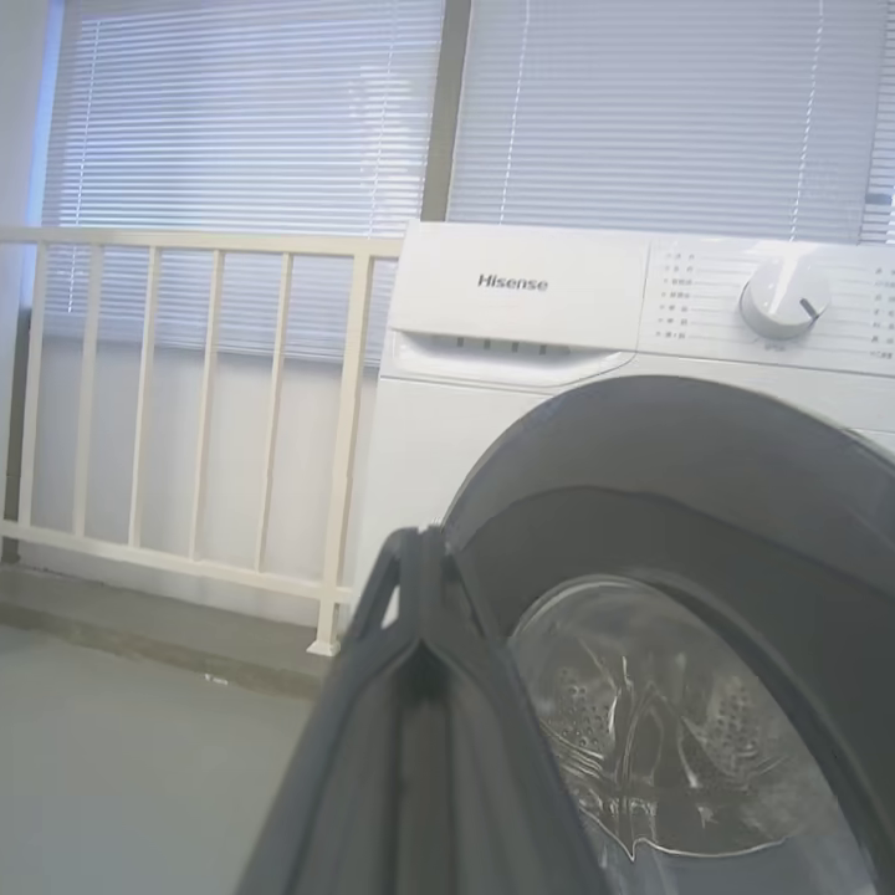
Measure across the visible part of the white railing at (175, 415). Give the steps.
True size ≈ 77.2 cm
Opposite edges: (166, 570), (186, 233)
Apparent size = sqrt((186 - 166)^2 + (570 - 233)^2) = 338 px
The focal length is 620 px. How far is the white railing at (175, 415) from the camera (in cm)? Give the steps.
Depth = focal length * true size / apparent size = 620 * 77.2 / 338 = 141.6 cm
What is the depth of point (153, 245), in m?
1.401
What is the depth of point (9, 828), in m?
0.838
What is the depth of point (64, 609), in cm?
144.0
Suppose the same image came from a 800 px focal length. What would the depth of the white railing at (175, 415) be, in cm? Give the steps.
Depth = focal length * true size / apparent size = 800 * 77.2 / 338 = 182.7 cm
